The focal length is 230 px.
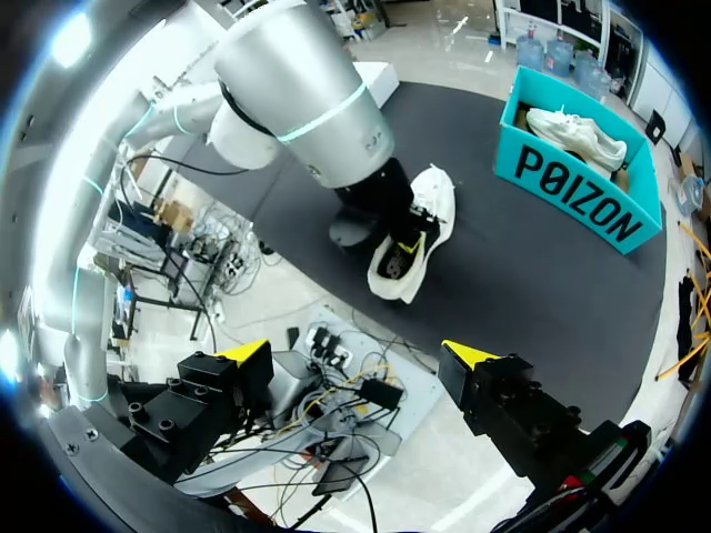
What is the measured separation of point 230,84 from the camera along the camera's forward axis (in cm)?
12.8

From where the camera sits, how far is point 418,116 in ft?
1.834

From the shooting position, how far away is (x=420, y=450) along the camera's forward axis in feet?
2.993

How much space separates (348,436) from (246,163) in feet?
3.369

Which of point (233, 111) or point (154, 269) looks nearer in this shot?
point (233, 111)

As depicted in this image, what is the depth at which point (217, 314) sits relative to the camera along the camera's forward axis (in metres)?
1.707

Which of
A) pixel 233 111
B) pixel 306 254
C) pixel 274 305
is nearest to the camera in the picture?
pixel 233 111

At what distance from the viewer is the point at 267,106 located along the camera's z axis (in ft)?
0.478

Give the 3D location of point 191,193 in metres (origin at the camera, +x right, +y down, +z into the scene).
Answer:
(-2.276, -0.939, 2.549)

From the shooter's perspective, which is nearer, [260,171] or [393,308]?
[393,308]

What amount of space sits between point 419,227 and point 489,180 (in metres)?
0.305

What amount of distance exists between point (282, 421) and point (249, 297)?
964mm

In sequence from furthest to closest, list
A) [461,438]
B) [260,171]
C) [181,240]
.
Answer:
[181,240] → [461,438] → [260,171]

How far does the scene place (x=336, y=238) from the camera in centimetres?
28.3

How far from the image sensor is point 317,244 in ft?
1.853

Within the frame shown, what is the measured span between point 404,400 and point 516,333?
0.813 m

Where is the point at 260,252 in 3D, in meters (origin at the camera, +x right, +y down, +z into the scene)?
(-0.735, -0.072, 1.681)

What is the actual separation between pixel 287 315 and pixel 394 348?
74.1 cm

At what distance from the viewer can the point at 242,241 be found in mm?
1801

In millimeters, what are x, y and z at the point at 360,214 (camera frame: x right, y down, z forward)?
(4, -56, 273)

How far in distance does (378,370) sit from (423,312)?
0.752 metres

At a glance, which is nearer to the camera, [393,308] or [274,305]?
[393,308]

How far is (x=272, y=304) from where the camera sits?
1.519 m
